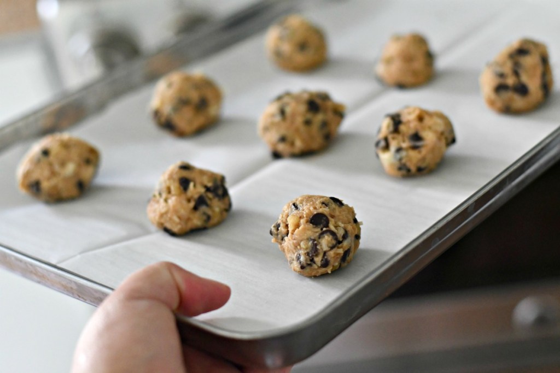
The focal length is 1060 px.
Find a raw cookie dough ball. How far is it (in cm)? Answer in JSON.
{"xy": [317, 234], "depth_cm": 47.3}
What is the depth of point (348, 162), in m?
0.56
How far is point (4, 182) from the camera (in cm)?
59.7
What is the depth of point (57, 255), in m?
0.51
